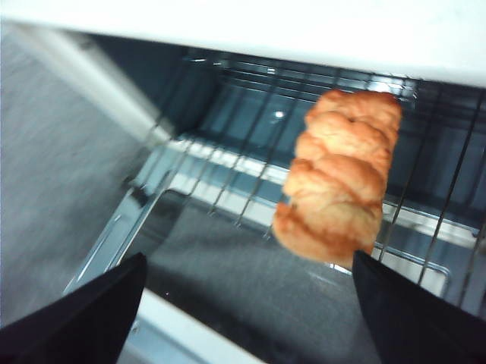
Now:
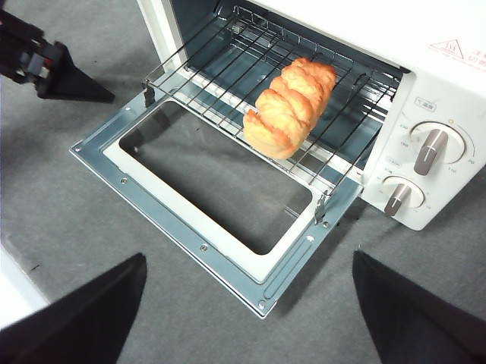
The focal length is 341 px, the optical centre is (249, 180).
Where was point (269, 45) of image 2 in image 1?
[273, 70]
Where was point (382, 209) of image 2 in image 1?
out of view
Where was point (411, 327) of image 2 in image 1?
on the gripper
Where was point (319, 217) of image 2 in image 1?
hidden
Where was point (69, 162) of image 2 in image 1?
hidden
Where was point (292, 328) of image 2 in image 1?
out of view
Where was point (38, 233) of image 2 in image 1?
out of view
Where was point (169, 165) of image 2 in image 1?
[192, 274]
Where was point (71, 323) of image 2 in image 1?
on the gripper
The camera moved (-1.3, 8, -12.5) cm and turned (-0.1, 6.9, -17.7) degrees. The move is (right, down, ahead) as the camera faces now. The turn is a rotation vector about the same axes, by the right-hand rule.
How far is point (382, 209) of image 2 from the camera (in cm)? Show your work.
Match in image 1: out of view, so can't triangulate
Estimated depth ≈ 34.8 cm
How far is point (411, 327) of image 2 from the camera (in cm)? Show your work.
Match in image 1: it moves with the camera, so can't triangulate
Estimated depth ≈ 8.5 cm
